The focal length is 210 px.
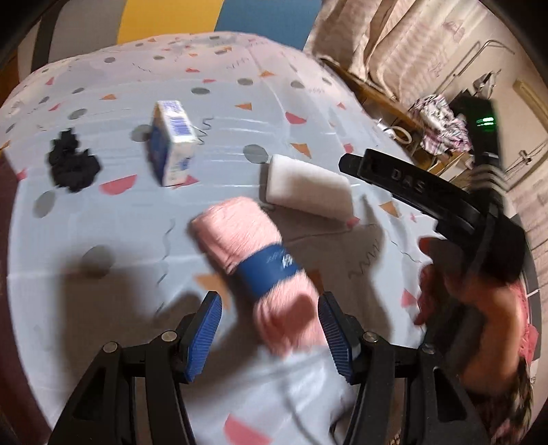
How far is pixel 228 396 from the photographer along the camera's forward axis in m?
0.11

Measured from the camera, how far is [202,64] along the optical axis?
319 mm

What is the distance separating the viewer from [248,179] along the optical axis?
0.21 meters

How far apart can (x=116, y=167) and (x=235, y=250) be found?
0.493 ft

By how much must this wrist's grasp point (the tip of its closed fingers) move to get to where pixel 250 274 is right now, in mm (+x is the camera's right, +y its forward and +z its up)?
(-12, 3, 12)

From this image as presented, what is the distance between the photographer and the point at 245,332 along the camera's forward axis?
141 millimetres

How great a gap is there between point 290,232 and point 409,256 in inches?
7.28

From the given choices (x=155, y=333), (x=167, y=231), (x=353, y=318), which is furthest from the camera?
(x=167, y=231)

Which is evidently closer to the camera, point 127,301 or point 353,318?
point 353,318

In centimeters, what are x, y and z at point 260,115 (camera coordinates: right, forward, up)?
(-1.2, 27.0, 18.1)

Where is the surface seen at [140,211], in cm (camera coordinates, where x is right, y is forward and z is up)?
(-10.7, 15.1, 2.3)

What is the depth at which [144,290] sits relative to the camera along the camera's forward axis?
12.7 cm

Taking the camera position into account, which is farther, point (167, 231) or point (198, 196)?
point (198, 196)

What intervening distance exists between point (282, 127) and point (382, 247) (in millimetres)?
211

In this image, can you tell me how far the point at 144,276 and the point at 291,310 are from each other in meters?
0.11

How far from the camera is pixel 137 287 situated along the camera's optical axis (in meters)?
0.13

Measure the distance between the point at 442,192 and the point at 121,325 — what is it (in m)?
0.21

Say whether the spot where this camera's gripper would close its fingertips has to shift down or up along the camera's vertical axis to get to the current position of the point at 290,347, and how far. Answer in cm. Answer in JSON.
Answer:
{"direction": "down", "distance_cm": 3.6}

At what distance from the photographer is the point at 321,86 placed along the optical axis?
375 mm

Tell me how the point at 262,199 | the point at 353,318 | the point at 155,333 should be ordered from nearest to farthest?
the point at 353,318
the point at 155,333
the point at 262,199

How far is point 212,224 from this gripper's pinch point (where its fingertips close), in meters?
0.06

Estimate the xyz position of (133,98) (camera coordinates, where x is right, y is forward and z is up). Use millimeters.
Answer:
(-197, 207, 206)

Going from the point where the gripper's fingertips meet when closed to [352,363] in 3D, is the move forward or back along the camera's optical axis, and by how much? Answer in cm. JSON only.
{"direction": "back", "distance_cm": 6.4}

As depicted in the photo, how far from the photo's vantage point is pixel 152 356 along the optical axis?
0.190 ft

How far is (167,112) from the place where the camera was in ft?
0.47

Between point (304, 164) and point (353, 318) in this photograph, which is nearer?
point (353, 318)

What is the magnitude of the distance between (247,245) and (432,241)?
0.448 ft
